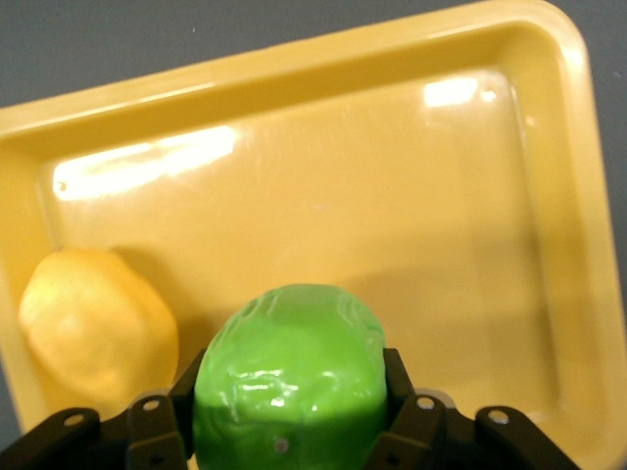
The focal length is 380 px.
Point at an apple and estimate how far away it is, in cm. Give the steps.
Position in the image: (289, 367)
Endpoints: (197, 377), (385, 377)
Apparent size = 385 - 197 = 188 px
True size ≈ 5.9 cm
Depth = focal length × true size / apparent size = 380 × 5.9 / 188 = 11.9 cm
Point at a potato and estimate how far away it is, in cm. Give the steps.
Position in the image: (99, 324)
Endpoints: (55, 378), (144, 281)
Apparent size = √((144 - 55)² + (378 - 281)²) = 132 px
True size ≈ 6.5 cm
Depth = focal length × true size / apparent size = 380 × 6.5 / 132 = 18.7 cm
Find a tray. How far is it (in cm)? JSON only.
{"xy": [392, 216], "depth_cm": 22.2}
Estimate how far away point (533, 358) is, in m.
0.229
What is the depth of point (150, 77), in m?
0.191
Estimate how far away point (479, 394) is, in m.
0.231
